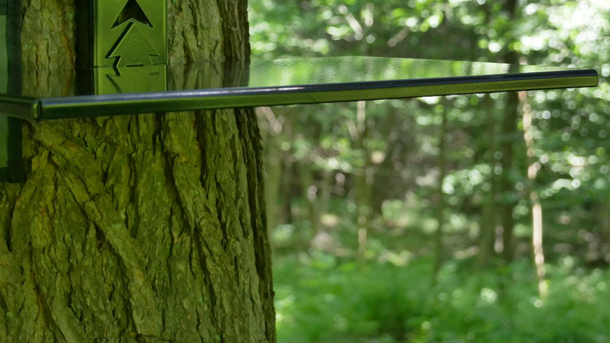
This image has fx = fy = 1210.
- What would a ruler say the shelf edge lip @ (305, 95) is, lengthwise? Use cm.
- 46.8 centimeters
